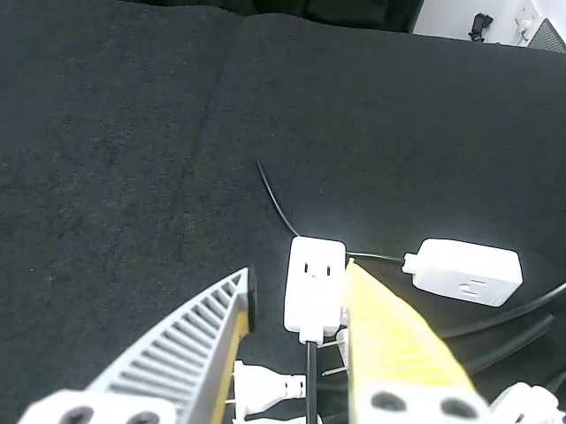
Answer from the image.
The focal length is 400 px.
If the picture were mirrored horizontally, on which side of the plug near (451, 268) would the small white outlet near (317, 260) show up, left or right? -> Right
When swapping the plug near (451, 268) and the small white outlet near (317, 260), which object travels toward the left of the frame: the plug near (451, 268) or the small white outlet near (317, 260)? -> The plug
